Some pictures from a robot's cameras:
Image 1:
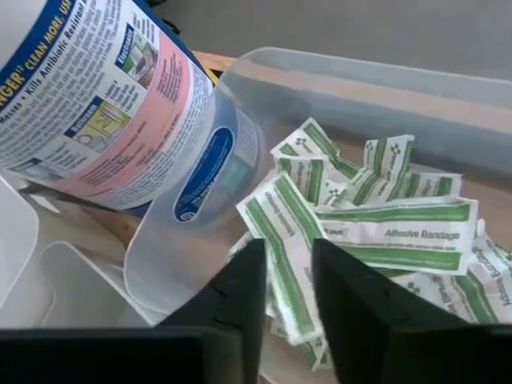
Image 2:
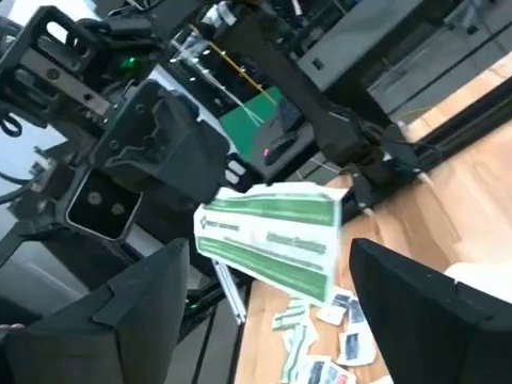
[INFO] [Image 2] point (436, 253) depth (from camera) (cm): 45.8
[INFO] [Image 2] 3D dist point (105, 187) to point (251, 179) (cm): 11.3
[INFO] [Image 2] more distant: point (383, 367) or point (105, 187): point (383, 367)
